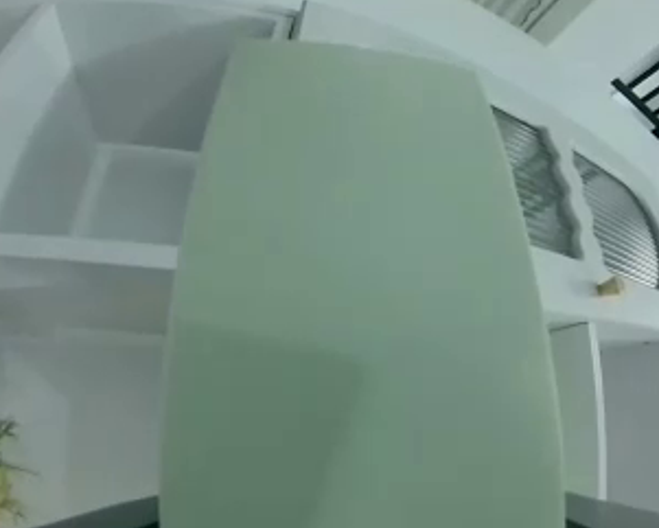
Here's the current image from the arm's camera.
depth reading for the spot at pixel (603,371):
452mm
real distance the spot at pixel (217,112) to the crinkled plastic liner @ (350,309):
Crinkled plastic liner not visible
